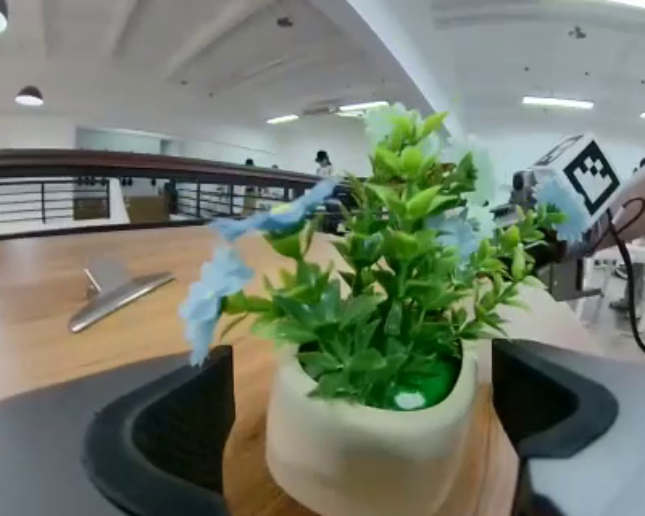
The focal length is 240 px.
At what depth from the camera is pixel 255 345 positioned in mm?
231

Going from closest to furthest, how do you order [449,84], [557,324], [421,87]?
[557,324], [421,87], [449,84]

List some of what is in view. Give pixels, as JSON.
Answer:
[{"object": "cream pot", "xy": [366, 445]}]

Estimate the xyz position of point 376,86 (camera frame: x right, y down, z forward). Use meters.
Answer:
(0.947, -3.332, 3.943)

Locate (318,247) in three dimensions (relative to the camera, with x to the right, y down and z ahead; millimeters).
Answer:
(-11, -28, 654)

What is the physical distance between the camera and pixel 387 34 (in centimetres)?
140.0

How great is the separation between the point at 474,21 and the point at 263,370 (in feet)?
12.968

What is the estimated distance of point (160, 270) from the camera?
388mm

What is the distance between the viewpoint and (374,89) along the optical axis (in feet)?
13.344

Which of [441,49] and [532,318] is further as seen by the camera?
[441,49]

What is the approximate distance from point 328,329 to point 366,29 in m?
1.985

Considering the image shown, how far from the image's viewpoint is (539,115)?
303.2 cm

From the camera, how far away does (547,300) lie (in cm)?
30.2

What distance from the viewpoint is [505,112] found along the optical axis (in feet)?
11.155

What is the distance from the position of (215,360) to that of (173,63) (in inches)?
238.71

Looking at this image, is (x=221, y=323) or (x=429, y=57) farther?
(x=429, y=57)

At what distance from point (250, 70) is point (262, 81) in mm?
397

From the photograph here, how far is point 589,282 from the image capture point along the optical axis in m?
0.155
